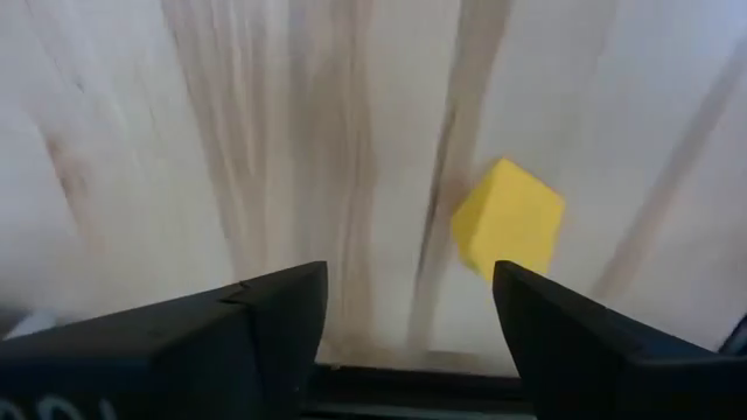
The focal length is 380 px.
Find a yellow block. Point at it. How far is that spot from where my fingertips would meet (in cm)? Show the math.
Where the fingertips would meet: at (412, 279), depth ≈ 11.0 cm
Yellow block: at (507, 217), depth ≈ 13.0 cm
Ahead = object depth - fingertip depth = 13.0 - 11.0 = 2.0 cm
Right of the fingertips ≈ 3.4 cm
Down from the fingertips ≈ -1.8 cm
Total distance = √(ahead² + right² + down²) = √(2.0² + 3.4² + (-1.8)²) = 4.3 cm
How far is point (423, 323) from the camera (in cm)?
18.0
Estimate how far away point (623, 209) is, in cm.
15.0
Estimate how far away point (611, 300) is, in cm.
17.4
